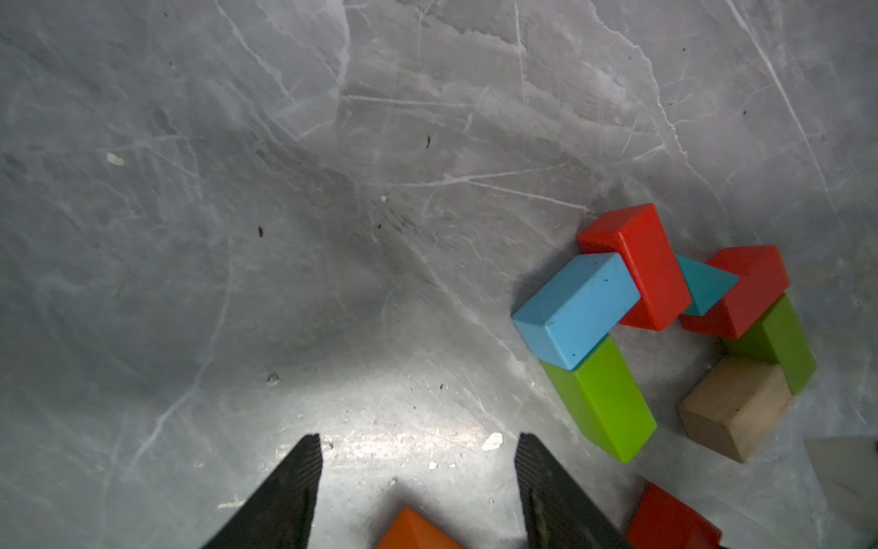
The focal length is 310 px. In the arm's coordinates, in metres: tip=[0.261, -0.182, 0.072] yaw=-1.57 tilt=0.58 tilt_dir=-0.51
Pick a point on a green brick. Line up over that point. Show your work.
Green brick: at (599, 391)
Spot straight below the gripper: (392, 386)
Gap right in the picture ≈ 0.100 m
Gap up in the picture ≈ -0.004 m
Picture right, in the arm's axes = (cos(yaw), sin(yaw)) = (cos(-1.57), sin(-1.57)) = (0.001, -1.000)
Picture up, in the arm's axes = (-sin(yaw), cos(yaw)) = (1.000, 0.001)
Move = gap right × picture right + gap up × picture up = 0.100 × (0.001, -1.000) + (-0.004) × (1.000, 0.001) = (-0.004, -0.100) m
Target = tip + move = (0.261, -0.182) + (-0.004, -0.100) = (0.257, -0.282) m
Distance to move = √((-0.004)² + (-0.100)²) = 0.100 m
Lined up before the move (within 0.02 m)? 0.100 ≥ 0.02, so no
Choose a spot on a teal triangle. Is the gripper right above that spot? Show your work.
Teal triangle: at (709, 281)
Spot straight below the gripper: (392, 386)
Gap right in the picture ≈ 0.178 m
Gap up in the picture ≈ 0.048 m
Picture right, in the arm's axes = (cos(yaw), sin(yaw)) = (cos(-1.57), sin(-1.57)) = (0.001, -1.000)
Picture up, in the arm's axes = (-sin(yaw), cos(yaw)) = (1.000, 0.001)
Move = gap right × picture right + gap up × picture up = 0.178 × (0.001, -1.000) + 0.048 × (1.000, 0.001) = (0.048, -0.178) m
Target = tip + move = (0.261, -0.182) + (0.048, -0.178) = (0.309, -0.360) m
Distance to move = √(0.048² + (-0.178)²) = 0.184 m
Lined up (within 0.02 m)? 0.184 ≥ 0.02, so no
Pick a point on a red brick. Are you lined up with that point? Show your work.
Red brick: at (626, 231)
Spot straight below the gripper: (392, 386)
Gap right in the picture ≈ 0.116 m
Gap up in the picture ≈ 0.072 m
Picture right, in the arm's axes = (cos(yaw), sin(yaw)) = (cos(-1.57), sin(-1.57)) = (0.001, -1.000)
Picture up, in the arm's axes = (-sin(yaw), cos(yaw)) = (1.000, 0.001)
Move = gap right × picture right + gap up × picture up = 0.116 × (0.001, -1.000) + 0.072 × (1.000, 0.001) = (0.072, -0.116) m
Target = tip + move = (0.261, -0.182) + (0.072, -0.116) = (0.333, -0.298) m
Distance to move = √(0.072² + (-0.116)²) = 0.137 m
Lined up (within 0.02 m)? 0.137 ≥ 0.02, so no
